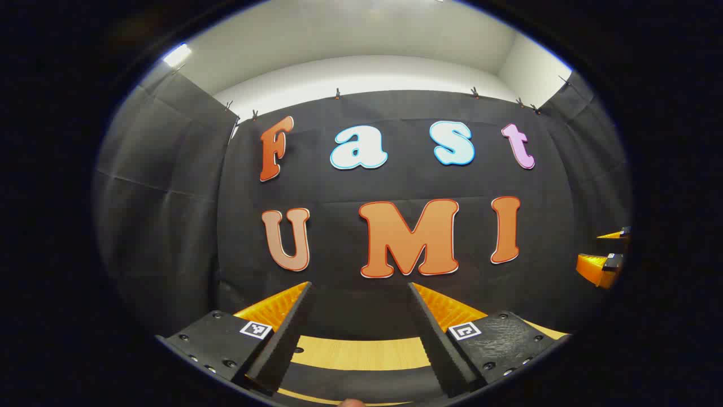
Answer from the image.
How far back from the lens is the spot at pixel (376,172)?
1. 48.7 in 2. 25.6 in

2.

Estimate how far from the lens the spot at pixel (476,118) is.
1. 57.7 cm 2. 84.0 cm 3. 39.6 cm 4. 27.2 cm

1.

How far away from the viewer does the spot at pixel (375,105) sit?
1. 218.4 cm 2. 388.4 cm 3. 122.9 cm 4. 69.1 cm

4.

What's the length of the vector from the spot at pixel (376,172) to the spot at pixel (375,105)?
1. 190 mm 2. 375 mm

2.

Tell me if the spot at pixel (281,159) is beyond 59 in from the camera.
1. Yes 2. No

2.

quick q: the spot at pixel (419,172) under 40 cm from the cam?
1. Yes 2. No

2.

